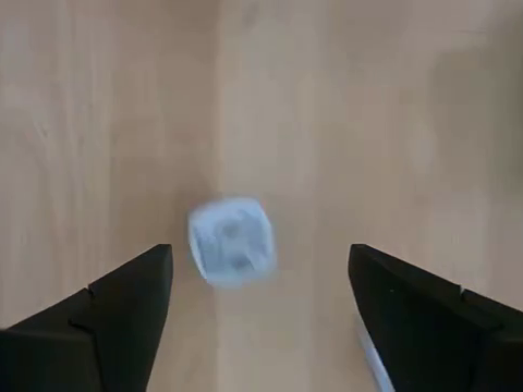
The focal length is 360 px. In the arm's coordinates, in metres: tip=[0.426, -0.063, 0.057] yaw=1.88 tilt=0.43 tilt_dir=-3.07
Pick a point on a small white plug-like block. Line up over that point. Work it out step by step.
Small white plug-like block: at (232, 242)
Spot straight below the gripper: (255, 257)
Offset right in the picture ≈ -0.008 m
Offset up in the picture ≈ 0.005 m
Picture right, in the arm's axes = (cos(yaw), sin(yaw)) = (cos(1.88), sin(1.88)) = (-0.304, 0.953)
Picture up, in the arm's axes = (-sin(yaw), cos(yaw)) = (-0.953, -0.304)
Move = offset right × picture right + offset up × picture up = -0.008 × (-0.304, 0.953) + 0.005 × (-0.953, -0.304) = (-0.002, -0.009) m
Goal = tip + move = (0.426, -0.063) + (-0.002, -0.009) = (0.424, -0.072) m
Distance to move = √((-0.002)² + (-0.009)²) = 0.009 m
Lined up already (within 0.02 m)? 0.009 < 0.02, so yes
